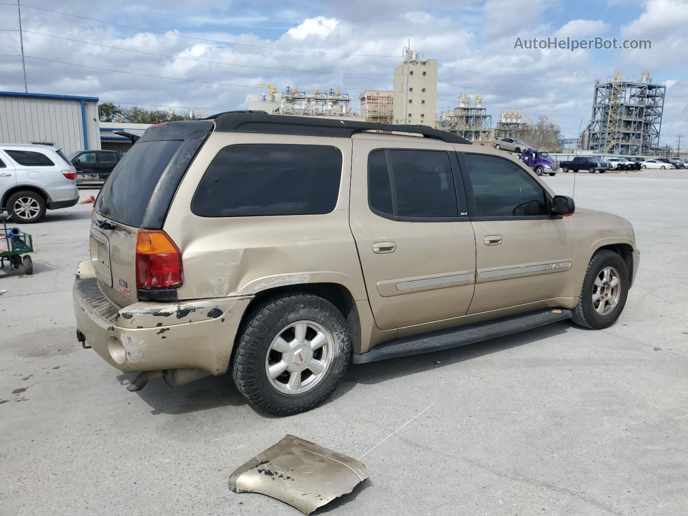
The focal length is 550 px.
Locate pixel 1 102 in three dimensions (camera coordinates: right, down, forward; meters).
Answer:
(-14.93, -6.77, 24.08)

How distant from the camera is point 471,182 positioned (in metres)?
4.43

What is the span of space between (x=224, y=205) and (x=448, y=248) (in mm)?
1720

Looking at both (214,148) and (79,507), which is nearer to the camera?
(79,507)

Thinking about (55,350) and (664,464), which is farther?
(55,350)

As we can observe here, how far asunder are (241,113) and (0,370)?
112 inches

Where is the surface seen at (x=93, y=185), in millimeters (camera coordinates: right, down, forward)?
(-10496, -3026, 23094)

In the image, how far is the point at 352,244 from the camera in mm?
3658

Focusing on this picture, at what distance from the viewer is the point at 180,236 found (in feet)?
10.3

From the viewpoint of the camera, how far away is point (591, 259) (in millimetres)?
5164

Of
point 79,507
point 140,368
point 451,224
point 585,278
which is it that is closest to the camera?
point 79,507

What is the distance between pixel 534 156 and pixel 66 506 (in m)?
37.0

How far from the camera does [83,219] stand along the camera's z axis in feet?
44.8

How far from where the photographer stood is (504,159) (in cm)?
469

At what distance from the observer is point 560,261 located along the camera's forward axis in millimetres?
4859

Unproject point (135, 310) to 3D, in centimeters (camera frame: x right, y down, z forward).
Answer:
(-117, 30, 311)

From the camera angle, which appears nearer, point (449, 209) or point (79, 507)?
point (79, 507)

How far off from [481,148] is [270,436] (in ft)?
9.29

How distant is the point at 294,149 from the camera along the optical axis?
3.61 metres

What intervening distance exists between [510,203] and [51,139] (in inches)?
1043

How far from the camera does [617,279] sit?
17.8 feet

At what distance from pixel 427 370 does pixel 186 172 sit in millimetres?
2432

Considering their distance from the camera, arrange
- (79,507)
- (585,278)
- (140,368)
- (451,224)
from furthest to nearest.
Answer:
(585,278)
(451,224)
(140,368)
(79,507)
